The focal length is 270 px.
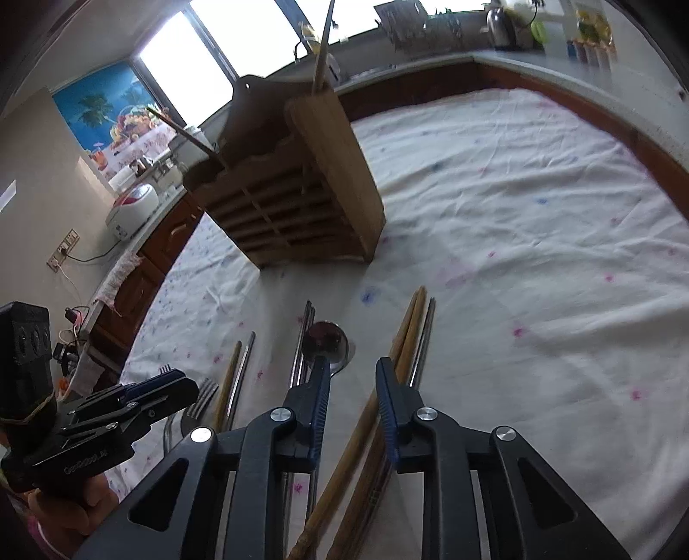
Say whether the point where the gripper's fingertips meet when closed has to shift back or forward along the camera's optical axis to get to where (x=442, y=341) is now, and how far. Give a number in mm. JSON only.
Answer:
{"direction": "forward", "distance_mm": 19}

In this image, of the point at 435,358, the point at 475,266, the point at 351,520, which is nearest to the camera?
the point at 351,520

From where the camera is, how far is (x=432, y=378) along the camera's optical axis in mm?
138

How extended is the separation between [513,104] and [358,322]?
0.45 meters

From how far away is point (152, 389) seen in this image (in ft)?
0.43

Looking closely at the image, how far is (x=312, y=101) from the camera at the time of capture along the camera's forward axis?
0.451 feet

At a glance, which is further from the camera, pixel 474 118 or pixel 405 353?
pixel 474 118

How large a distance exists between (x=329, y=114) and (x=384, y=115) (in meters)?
0.35

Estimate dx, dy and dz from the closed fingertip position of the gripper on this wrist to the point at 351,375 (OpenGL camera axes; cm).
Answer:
(0.0, -1.4, -3.2)

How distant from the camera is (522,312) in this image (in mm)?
134

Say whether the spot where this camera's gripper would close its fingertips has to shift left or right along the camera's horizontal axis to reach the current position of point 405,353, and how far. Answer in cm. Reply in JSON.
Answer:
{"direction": "right", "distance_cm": 3.2}

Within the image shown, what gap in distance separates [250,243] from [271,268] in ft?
0.12

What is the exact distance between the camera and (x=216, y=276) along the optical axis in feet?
1.06

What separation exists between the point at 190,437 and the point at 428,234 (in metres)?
0.21

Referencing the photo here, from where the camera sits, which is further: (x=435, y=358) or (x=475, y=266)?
(x=475, y=266)

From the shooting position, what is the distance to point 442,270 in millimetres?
179

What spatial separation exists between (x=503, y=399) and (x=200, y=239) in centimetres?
54.6

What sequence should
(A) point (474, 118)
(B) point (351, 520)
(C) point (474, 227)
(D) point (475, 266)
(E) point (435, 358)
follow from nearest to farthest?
(B) point (351, 520) < (E) point (435, 358) < (D) point (475, 266) < (C) point (474, 227) < (A) point (474, 118)

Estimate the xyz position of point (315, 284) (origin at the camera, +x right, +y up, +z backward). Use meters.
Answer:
(-0.029, 0.010, -0.227)

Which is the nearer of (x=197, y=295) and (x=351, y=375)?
(x=351, y=375)

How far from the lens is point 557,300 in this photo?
12.6cm

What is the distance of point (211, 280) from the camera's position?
325 millimetres

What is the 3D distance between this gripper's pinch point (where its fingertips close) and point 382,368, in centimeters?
2.5

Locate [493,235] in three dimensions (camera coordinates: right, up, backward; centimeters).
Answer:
(10.8, 4.5, -17.6)

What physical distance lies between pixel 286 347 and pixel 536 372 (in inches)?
6.74

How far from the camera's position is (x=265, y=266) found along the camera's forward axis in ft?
0.91

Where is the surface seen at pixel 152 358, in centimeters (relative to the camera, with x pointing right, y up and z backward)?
(-27.5, -8.7, -28.8)
